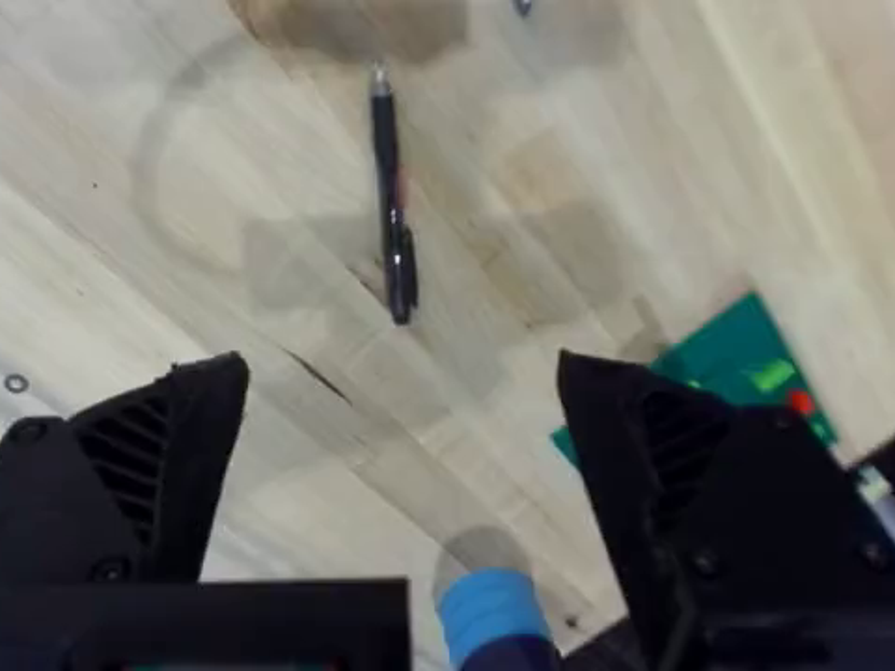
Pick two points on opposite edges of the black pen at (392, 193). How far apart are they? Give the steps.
Actual size ≈ 13.9 cm
Endpoints: (382, 63), (404, 325)
Size in pixels = √((404 − 382)² + (325 − 63)²) = 263 px
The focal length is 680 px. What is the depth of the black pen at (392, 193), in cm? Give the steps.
Distance from the camera = focal length × actual size ÷ size in pixels = 680 × 13.9 ÷ 263 = 35.9 cm
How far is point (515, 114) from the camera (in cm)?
35.7
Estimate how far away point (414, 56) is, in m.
0.34
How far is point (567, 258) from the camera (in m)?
0.40
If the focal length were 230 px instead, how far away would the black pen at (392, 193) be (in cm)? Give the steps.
Distance from the camera = focal length × actual size ÷ size in pixels = 230 × 13.9 ÷ 263 = 12.2 cm
